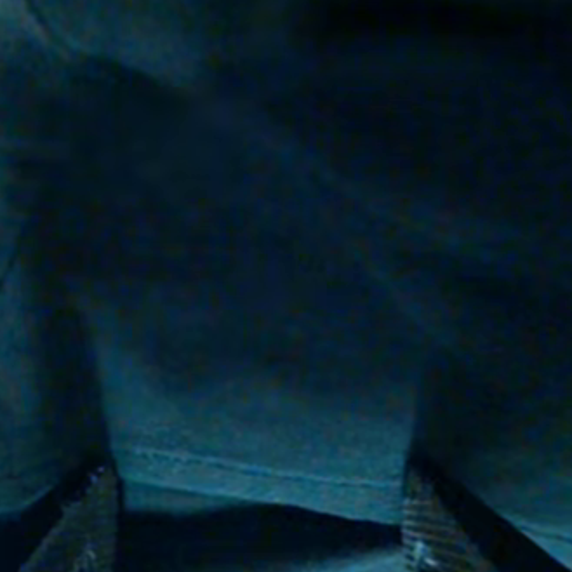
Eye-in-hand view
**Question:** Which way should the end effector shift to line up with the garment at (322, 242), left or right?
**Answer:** Right.

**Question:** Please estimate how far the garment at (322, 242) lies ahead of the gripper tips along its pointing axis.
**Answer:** 13 millimetres.

